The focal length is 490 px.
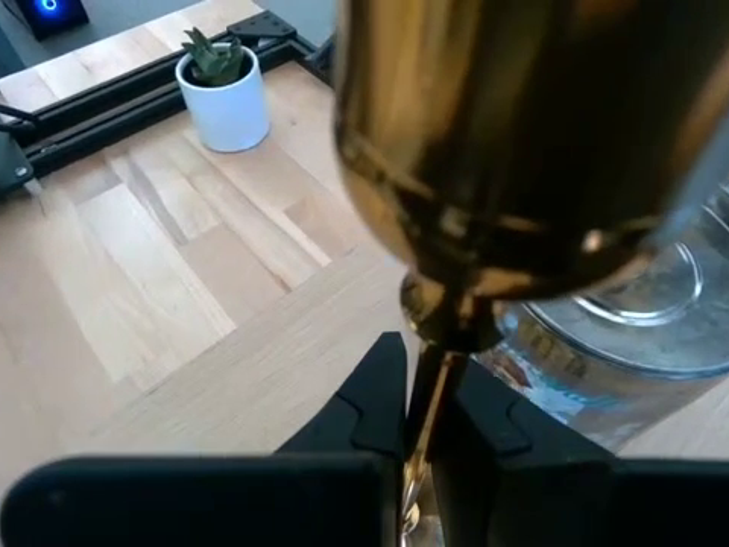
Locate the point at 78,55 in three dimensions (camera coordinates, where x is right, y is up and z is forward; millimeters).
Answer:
(-341, 260, 584)

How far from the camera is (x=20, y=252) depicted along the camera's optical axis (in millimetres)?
421

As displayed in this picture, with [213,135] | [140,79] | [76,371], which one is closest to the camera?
[76,371]

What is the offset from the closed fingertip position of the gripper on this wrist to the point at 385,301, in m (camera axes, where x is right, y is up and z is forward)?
(-0.003, 0.006, 0.108)

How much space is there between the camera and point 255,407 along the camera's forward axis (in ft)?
0.631

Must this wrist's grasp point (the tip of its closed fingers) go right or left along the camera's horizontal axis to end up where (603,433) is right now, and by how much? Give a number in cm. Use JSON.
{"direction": "right", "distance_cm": 5.8}

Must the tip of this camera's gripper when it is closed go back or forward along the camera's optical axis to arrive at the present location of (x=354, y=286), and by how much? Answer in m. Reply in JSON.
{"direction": "forward", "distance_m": 0.113}

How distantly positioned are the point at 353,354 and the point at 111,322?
0.262 metres

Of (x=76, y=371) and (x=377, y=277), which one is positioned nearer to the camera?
(x=377, y=277)

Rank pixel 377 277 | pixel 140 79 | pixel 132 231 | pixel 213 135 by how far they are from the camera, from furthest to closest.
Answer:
1. pixel 140 79
2. pixel 213 135
3. pixel 132 231
4. pixel 377 277

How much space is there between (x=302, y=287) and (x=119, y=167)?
1.150 ft

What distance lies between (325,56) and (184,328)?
34.0cm

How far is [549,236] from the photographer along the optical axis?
60mm

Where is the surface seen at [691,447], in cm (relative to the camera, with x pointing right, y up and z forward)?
(12.2, -6.5, 18.1)

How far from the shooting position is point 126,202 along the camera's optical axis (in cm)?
45.3

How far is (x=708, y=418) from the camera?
0.187 meters

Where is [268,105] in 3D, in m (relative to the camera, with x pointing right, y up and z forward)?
(-0.104, 0.181, 0.531)

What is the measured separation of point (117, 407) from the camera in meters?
0.344

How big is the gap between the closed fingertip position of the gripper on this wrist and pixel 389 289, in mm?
112

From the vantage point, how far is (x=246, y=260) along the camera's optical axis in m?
0.414

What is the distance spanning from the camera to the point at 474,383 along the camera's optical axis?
3.11 inches

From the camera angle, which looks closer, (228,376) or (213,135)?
(228,376)

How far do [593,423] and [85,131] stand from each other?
1.719 feet

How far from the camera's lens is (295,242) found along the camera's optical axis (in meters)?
0.425

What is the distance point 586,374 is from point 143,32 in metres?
0.672

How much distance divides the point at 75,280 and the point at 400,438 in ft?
1.374
